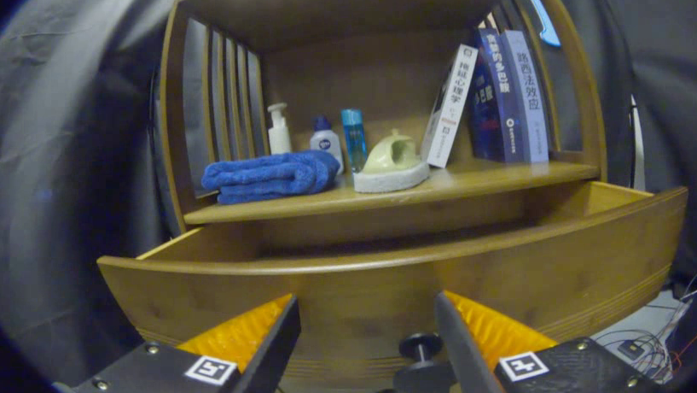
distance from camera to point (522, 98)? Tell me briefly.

Close to 34.6 cm.

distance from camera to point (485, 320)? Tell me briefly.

Close to 10.4 cm.

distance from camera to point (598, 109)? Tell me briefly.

Close to 22.0 cm.

